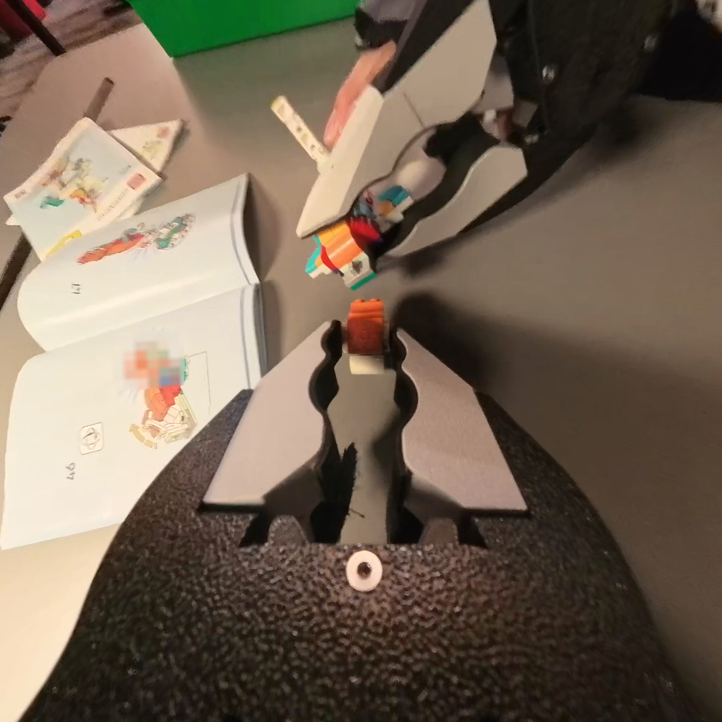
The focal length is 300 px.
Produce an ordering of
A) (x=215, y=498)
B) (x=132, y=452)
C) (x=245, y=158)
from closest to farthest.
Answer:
(x=215, y=498)
(x=132, y=452)
(x=245, y=158)

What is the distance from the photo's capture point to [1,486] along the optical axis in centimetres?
19.1

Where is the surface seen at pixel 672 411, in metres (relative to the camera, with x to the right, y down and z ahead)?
(0.129, 0.021, 0.126)

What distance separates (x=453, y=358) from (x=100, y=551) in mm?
212

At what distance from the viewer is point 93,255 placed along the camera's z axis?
22.4cm

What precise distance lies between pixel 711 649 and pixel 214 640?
0.16m

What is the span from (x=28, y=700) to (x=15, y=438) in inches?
5.30

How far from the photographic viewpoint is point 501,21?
10.2 cm

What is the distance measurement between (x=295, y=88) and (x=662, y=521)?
39.5cm

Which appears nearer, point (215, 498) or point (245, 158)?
point (215, 498)

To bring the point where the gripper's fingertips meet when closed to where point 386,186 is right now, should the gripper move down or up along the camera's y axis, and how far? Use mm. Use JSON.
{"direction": "up", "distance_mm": 91}

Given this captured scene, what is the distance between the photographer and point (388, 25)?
0.370ft

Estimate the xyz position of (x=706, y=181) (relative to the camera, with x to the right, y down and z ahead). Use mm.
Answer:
(180, -94, 158)

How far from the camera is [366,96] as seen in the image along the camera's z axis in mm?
114

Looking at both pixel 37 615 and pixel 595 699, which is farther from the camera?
pixel 37 615

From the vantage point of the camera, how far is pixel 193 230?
0.21 metres

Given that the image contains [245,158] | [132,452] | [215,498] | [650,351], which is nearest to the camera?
[215,498]

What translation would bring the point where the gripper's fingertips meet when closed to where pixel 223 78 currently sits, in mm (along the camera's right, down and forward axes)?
(-146, -283, 168)

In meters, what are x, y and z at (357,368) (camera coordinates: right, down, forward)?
(-0.002, 0.004, 0.145)

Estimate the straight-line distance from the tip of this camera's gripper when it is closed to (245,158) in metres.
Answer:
0.22

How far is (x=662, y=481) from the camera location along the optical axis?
0.12m

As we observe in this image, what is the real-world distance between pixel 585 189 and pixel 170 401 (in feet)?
0.88

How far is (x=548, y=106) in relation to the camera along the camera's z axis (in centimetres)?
12.2

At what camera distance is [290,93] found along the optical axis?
0.920 feet

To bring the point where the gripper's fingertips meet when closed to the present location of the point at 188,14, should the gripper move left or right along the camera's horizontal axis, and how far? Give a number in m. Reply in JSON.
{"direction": "left", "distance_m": 0.183}

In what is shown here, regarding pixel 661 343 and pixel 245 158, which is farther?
pixel 245 158

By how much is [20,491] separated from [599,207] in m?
0.37
